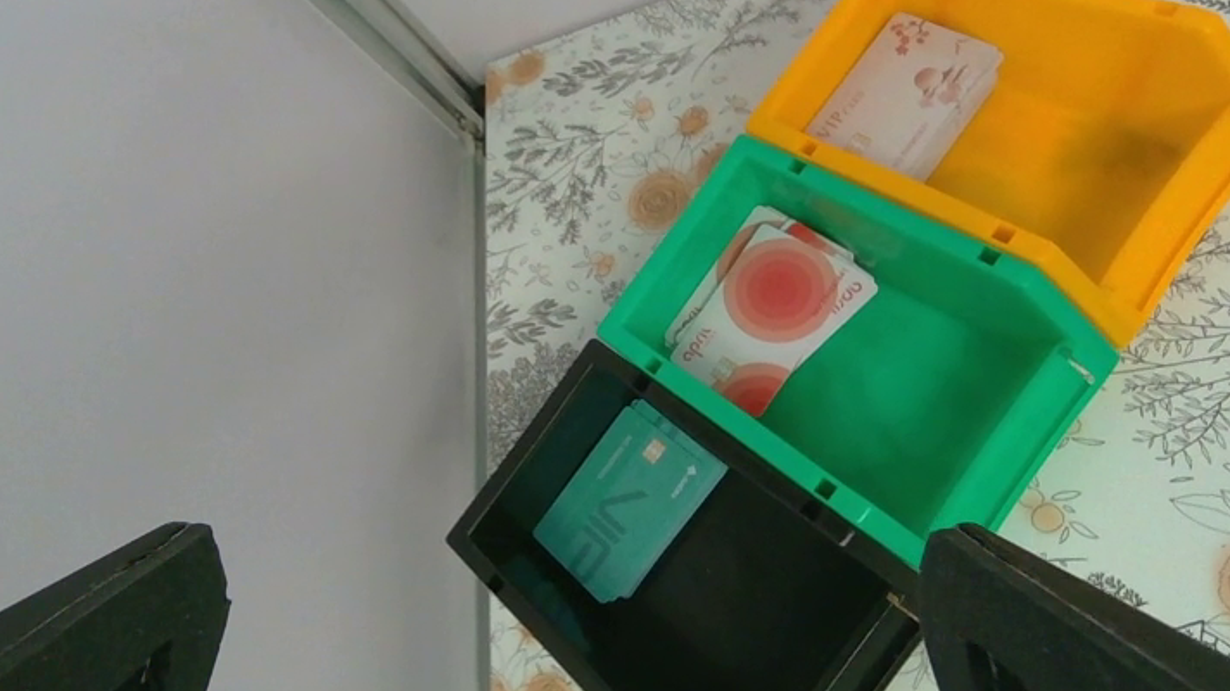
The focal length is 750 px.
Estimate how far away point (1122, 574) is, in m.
0.304
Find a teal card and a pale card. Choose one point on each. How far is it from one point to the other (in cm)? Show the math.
Teal card: pixel (631, 498), depth ≈ 38.0 cm
Pale card: pixel (909, 92), depth ≈ 36.5 cm
Difference across the image ≈ 24.4 cm
Depth difference = 38.0 - 36.5 = 1.5 cm
Total distance = sqrt(difference across the image^2 + depth difference^2) = sqrt(24.4^2 + 1.5^2) = 24.4 cm
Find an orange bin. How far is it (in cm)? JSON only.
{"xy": [1137, 54], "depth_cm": 31.5}
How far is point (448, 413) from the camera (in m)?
0.496
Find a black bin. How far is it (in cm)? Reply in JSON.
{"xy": [757, 607], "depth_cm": 35.7}
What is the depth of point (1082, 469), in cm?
32.0
